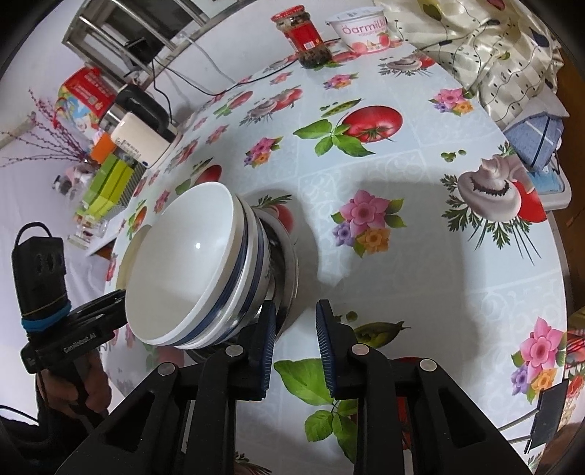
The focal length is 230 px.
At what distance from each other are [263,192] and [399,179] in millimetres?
139

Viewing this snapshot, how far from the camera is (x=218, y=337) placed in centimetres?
10.9

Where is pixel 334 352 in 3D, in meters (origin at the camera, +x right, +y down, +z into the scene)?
(0.016, 0.040, 0.079)

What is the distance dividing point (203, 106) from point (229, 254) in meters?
0.68

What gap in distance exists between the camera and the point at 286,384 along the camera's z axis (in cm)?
14.6

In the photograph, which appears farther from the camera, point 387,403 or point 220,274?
point 220,274

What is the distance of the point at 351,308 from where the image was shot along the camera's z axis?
0.15 metres

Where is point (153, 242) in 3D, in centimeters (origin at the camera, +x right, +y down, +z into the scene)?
(-11.3, -0.5, 15.9)

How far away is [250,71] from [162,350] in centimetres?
76.3

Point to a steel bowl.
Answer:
(287,263)

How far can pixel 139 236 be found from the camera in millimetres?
311

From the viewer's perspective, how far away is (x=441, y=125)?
0.518 ft

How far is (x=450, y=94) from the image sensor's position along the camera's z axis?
0.527 feet

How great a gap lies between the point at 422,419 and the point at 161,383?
0.08 metres

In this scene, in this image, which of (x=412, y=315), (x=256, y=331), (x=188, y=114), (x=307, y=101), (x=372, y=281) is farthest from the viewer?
(x=188, y=114)

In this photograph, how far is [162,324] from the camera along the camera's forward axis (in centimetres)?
13.0

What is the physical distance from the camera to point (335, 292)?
6.18 inches

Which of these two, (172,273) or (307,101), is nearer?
(172,273)
